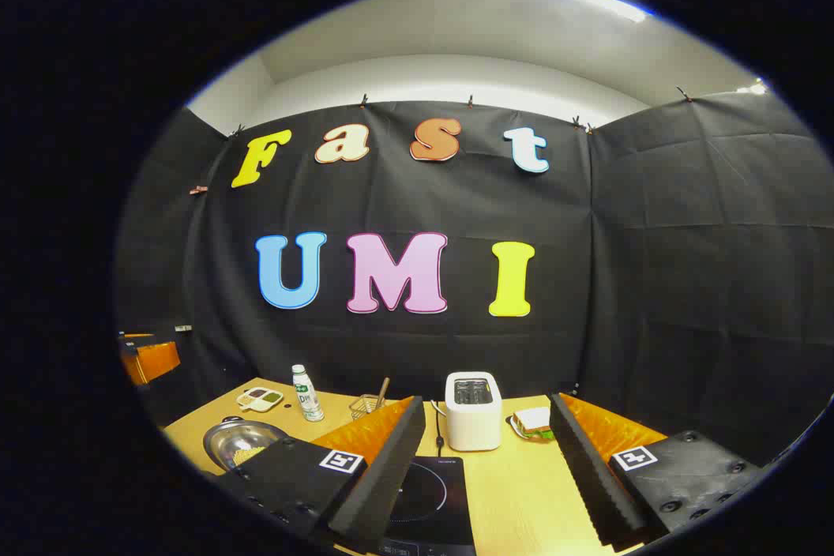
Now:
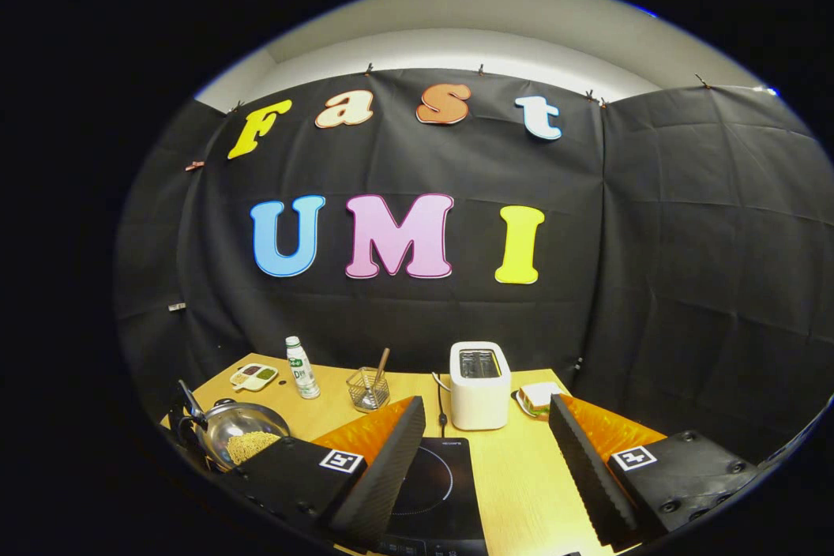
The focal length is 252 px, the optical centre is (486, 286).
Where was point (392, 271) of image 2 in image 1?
[391, 306]
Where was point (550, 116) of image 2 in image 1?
[537, 148]
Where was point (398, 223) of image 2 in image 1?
[396, 261]
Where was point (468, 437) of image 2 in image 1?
[463, 456]
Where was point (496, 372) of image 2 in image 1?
[489, 399]
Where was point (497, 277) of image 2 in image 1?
[491, 311]
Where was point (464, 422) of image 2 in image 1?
[459, 443]
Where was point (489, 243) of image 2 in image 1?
[482, 279]
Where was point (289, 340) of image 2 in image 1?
[295, 368]
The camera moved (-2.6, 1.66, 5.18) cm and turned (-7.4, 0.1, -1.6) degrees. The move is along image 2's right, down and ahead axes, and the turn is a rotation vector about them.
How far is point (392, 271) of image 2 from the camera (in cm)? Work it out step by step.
In image 1: (391, 306)
Lens distortion: small
With the camera's turn undone = (391, 306) rotated by (7.4, -0.1, 1.6) degrees = (391, 271)
Shift in x = 391 − 392 = -1 px, too small to triangulate
Estimated depth ≈ 87.3 cm
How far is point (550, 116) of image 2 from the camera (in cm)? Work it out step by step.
In image 1: (537, 148)
Lens distortion: too large to triangulate
Estimated depth ≈ 96.3 cm
